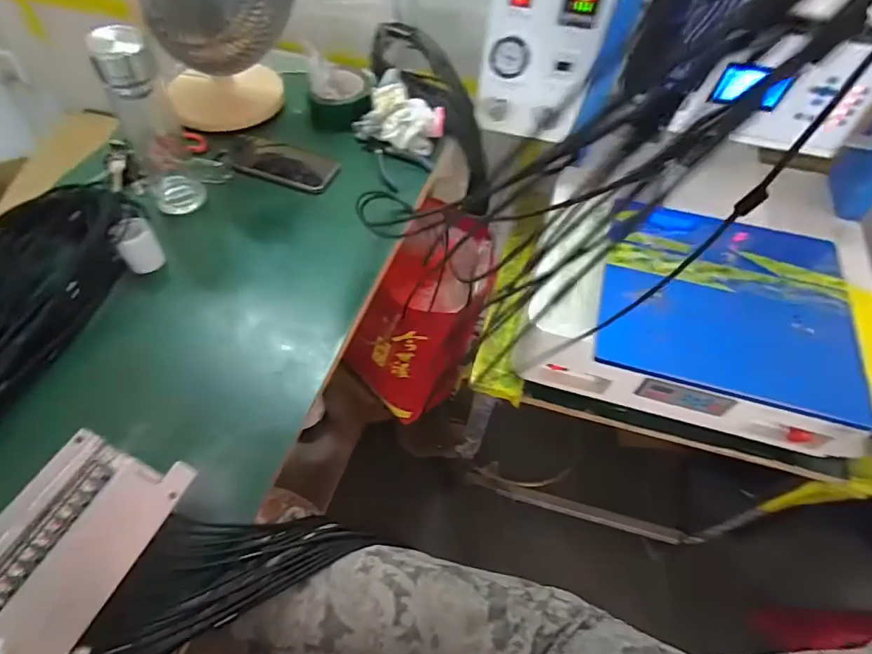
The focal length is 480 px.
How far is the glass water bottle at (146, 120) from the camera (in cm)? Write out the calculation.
Edges: (106, 25), (189, 214)
True size ~ 26.0 cm
Apparent size = sqrt((189 - 106)**2 + (214 - 25)**2) = 206 px
Distance from the camera = focal length * true size / apparent size = 480 * 26.0 / 206 = 60.6 cm
